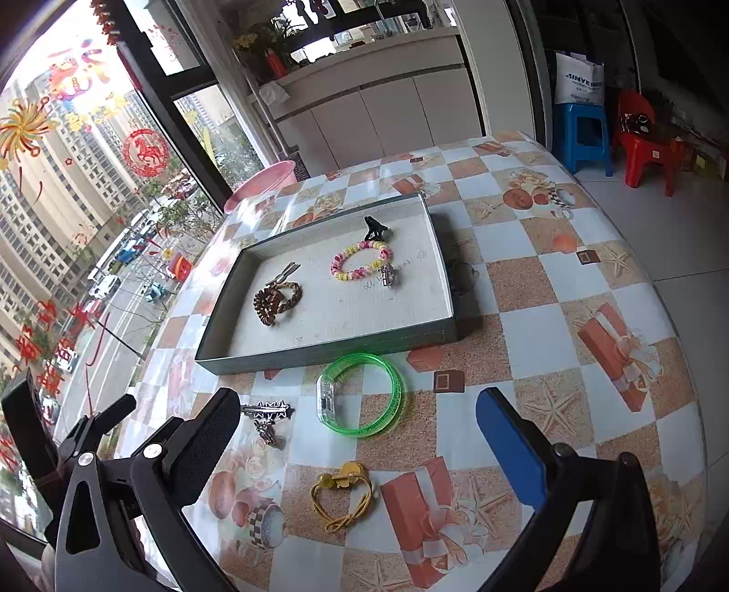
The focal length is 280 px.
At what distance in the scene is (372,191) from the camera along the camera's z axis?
0.448 m

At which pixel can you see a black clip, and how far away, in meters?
(375, 230), 0.340 meters

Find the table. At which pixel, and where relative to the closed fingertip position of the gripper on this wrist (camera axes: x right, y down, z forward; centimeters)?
(524,283), offset (16.3, -6.4, 10.9)

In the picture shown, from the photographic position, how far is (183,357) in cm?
35.7

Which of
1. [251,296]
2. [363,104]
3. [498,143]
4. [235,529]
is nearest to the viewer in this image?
[235,529]

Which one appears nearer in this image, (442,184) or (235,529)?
(235,529)

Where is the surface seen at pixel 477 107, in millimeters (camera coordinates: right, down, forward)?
(635, -1071, 1085)

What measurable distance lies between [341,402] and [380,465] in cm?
6.8

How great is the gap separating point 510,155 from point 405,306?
36.1 cm

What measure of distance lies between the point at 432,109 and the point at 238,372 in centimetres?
150.8

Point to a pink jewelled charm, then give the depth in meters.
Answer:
(269, 433), 0.235 meters

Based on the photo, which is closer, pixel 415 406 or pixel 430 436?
pixel 430 436

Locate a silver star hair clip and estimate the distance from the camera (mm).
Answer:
[269, 410], 252 mm

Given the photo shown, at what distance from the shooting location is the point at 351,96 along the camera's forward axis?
1.145 meters

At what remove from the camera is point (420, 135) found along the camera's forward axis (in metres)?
1.292

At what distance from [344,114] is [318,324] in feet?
4.665

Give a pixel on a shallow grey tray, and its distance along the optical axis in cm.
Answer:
(328, 353), 25.2 cm

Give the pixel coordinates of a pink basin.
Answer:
(264,182)

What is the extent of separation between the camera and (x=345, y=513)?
0.173 metres

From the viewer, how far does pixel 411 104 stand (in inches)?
45.18

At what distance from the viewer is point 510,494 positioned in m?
0.141

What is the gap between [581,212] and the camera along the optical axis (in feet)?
0.822

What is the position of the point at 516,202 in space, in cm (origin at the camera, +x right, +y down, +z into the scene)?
(21.1, -14.4, 30.8)
